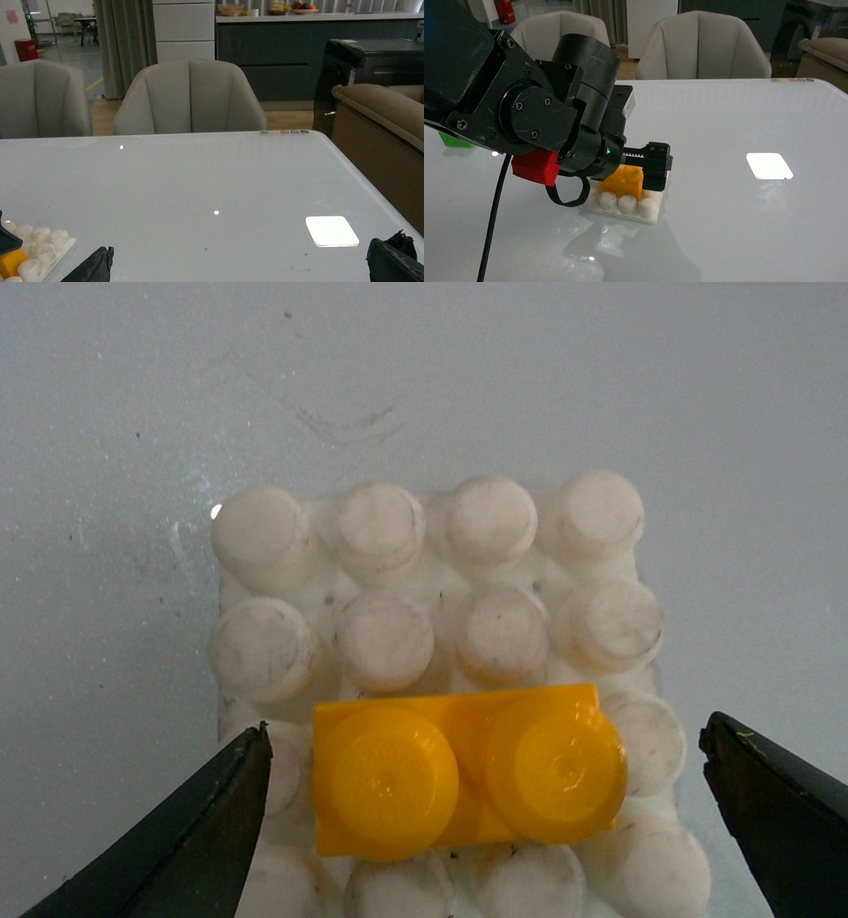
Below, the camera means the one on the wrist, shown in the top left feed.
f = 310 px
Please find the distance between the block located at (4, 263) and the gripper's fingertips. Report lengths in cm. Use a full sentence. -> From the fingertips, the distance to the block located at (4, 263) comes to 39.4 cm.
